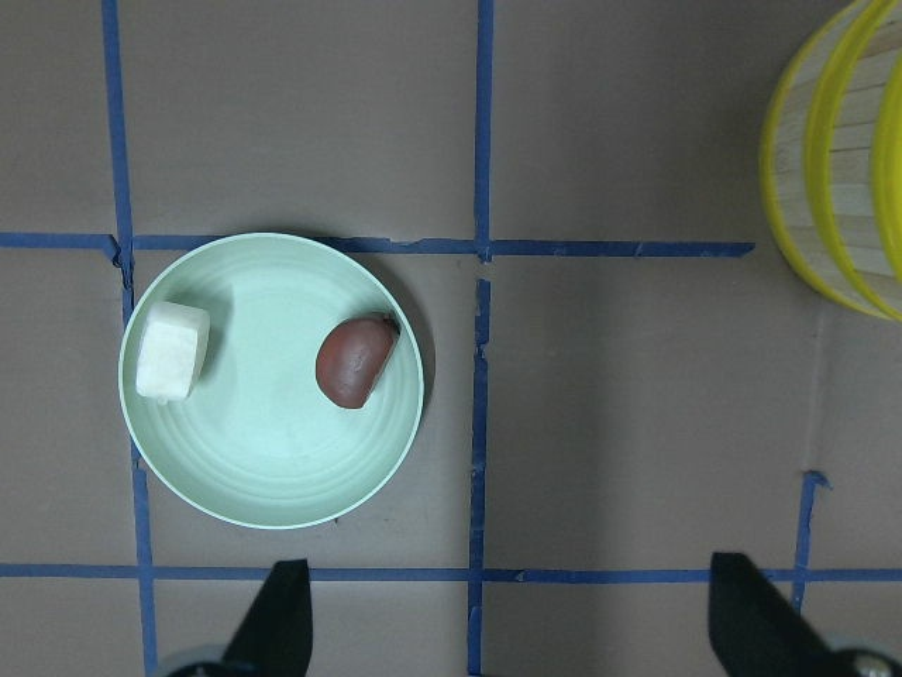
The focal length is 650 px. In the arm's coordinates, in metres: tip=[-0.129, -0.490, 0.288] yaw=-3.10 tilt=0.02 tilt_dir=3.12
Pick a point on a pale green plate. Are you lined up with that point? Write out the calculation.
Pale green plate: at (255, 450)
Going straight down, the gripper lands at: (466, 374)
Gap right in the image ~ -0.148 m
Gap up in the image ~ -0.050 m
Image right, in the arm's axes = (cos(yaw), sin(yaw)) = (cos(-3.10), sin(-3.10)) = (-0.999, -0.042)
Image up, in the arm's axes = (-sin(yaw), cos(yaw)) = (0.042, -0.999)
Move = gap right * image right + gap up * image up = -0.148 * (-0.999, -0.042) + (-0.050) * (0.042, -0.999) = (0.146, 0.056) m
New position = tip + move = (-0.129, -0.490) + (0.146, 0.056) = (0.017, -0.434) m
Distance to move = sqrt(0.146**2 + 0.056**2) = 0.156 m
Lined up (within 0.02 m)? 0.156 >= 0.02, so no
